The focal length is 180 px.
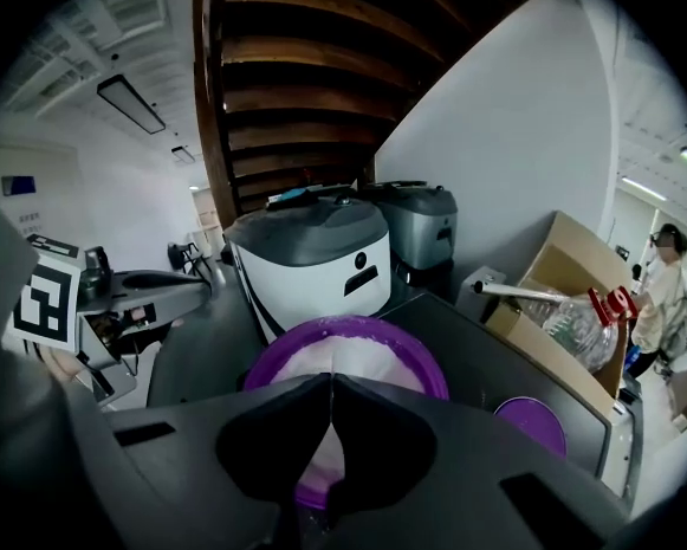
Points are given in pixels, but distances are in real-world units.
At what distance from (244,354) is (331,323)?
1.516 meters

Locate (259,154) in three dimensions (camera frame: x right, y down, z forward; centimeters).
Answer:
(-58.8, -87.5, 107.8)

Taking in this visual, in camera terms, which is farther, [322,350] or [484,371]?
[484,371]

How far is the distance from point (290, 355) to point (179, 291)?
0.419 feet

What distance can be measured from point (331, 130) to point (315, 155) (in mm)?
265

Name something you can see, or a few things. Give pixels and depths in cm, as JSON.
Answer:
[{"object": "bowl", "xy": [347, 331], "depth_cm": 18.9}]

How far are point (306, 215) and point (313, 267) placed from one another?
14.1 centimetres

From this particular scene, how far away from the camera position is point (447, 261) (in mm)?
1048

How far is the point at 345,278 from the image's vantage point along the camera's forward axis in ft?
1.655

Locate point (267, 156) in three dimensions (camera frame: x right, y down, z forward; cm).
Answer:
(-55.1, -89.1, 114.2)

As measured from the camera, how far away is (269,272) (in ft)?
1.447

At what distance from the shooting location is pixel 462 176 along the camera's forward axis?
966mm

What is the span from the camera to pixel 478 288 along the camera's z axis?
42.4 cm

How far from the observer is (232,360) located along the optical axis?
124.8 centimetres

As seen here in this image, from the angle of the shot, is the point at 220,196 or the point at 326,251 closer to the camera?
the point at 326,251

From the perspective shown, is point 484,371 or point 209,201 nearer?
point 484,371

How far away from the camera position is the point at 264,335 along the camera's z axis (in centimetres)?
71.0

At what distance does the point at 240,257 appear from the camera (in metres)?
0.531
